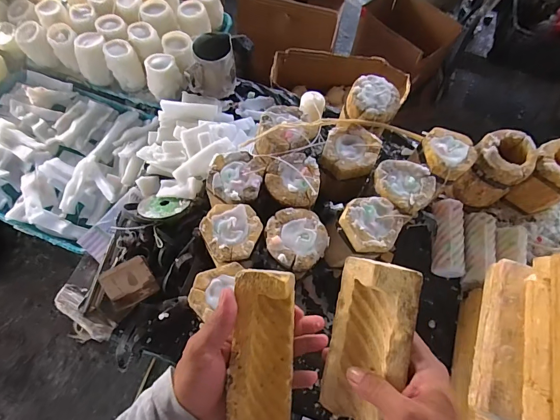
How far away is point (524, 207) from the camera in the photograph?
68.4 centimetres

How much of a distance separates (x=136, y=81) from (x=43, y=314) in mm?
912

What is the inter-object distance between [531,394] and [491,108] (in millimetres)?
1571

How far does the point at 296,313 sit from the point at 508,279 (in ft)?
1.052

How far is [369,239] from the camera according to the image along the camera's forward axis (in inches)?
20.70

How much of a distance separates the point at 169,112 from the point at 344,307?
1.748 feet

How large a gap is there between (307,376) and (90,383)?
111.4cm

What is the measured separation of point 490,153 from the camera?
0.602 metres

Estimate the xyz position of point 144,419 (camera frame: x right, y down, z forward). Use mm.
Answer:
(-121, 186, 309)

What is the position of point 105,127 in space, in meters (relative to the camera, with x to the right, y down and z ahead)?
(-0.393, -0.185, 0.774)

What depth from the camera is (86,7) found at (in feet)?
2.709

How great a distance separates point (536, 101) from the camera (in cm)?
159.7

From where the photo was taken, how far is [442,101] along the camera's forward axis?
174.3cm

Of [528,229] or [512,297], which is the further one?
[528,229]

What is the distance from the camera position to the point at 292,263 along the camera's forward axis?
0.516m

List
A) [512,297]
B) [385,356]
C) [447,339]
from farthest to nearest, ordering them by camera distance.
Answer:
[447,339]
[512,297]
[385,356]

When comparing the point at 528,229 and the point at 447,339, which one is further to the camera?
the point at 528,229

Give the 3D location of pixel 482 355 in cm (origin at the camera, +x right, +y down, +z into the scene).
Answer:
(26.6, 19.1, 48.5)

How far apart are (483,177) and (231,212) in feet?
1.415

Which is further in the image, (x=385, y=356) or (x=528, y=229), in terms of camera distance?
(x=528, y=229)

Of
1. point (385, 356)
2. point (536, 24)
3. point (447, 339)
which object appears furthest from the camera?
point (536, 24)

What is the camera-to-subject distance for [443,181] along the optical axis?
60.4cm

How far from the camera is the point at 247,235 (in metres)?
0.525
